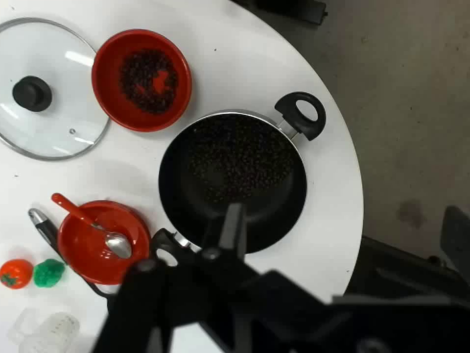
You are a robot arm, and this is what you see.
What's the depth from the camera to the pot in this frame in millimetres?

~670 millimetres

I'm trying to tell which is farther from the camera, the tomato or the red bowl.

The tomato

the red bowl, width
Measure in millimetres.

~161 millimetres

